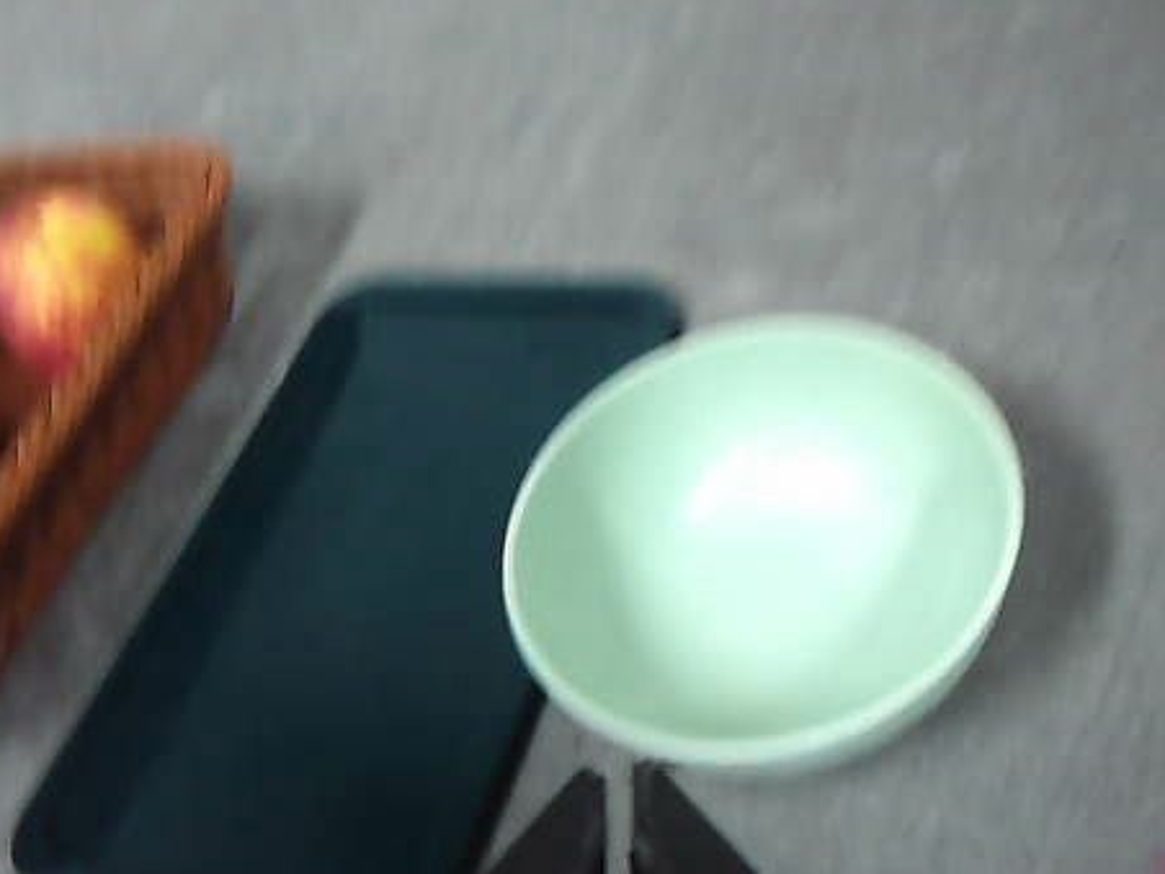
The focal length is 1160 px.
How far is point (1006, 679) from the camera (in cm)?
31.8
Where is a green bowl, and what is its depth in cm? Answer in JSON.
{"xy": [766, 540], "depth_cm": 36.9}
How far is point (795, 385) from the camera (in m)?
0.35
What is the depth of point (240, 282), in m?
0.53
